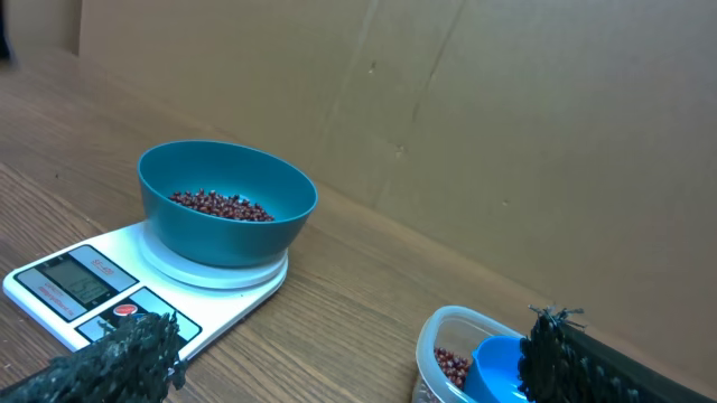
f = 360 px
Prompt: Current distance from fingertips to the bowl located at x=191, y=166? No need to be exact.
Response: Around 36 centimeters to the bowl located at x=191, y=166.

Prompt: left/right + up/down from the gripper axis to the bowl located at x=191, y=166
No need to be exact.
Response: You'd move 18 centimeters to the left and 6 centimeters down.

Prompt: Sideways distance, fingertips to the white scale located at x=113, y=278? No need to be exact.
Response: 20 centimeters to the left, more or less.

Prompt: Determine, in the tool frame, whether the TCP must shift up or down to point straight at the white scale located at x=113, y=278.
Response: Shift down.

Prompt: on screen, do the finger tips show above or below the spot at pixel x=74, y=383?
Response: In the picture, the finger tips are above the spot at pixel x=74, y=383.

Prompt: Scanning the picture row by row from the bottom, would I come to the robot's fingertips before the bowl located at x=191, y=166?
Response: Yes.

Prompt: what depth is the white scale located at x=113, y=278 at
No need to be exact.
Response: It's 30 centimeters away.

